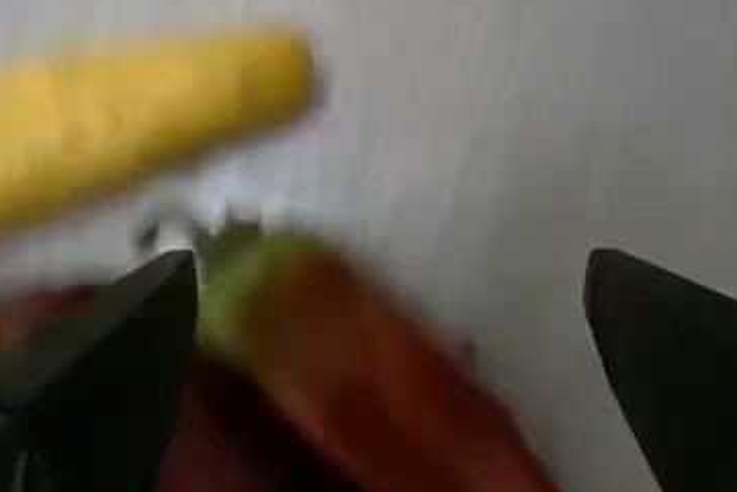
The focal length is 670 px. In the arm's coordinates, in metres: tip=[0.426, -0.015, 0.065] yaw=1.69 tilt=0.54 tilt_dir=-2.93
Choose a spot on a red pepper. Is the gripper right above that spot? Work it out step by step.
Red pepper: pixel (263, 322)
Spot straight below the gripper: (382, 288)
Gap right in the picture ~ -0.026 m
Gap up in the picture ~ -0.008 m
Picture right, in the arm's axes = (cos(yaw), sin(yaw)) = (cos(1.69), sin(1.69)) = (-0.119, 0.993)
Picture up, in the arm's axes = (-sin(yaw), cos(yaw)) = (-0.993, -0.119)
Move = gap right * picture right + gap up * picture up = -0.026 * (-0.119, 0.993) + (-0.008) * (-0.993, -0.119) = (0.011, -0.025) m
Goal = tip + move = (0.426, -0.015) + (0.011, -0.025) = (0.437, -0.040) m
Length of the move = sqrt(0.011**2 + (-0.025)**2) = 0.027 m
Lined up (within 0.02 m)? 0.027 >= 0.02, so no
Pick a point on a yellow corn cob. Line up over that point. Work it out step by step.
Yellow corn cob: pixel (29, 140)
Spot straight below the gripper: (382, 288)
Gap right in the picture ~ -0.080 m
Gap up in the picture ~ 0.032 m
Picture right, in the arm's axes = (cos(yaw), sin(yaw)) = (cos(1.69), sin(1.69)) = (-0.119, 0.993)
Picture up, in the arm's axes = (-sin(yaw), cos(yaw)) = (-0.993, -0.119)
Move = gap right * picture right + gap up * picture up = -0.080 * (-0.119, 0.993) + 0.032 * (-0.993, -0.119) = (-0.022, -0.083) m
Goal = tip + move = (0.426, -0.015) + (-0.022, -0.083) = (0.404, -0.098) m
Length of the move = sqrt((-0.022)**2 + (-0.083)**2) = 0.086 m
Lined up already (within 0.02 m)? 0.086 >= 0.02, so no
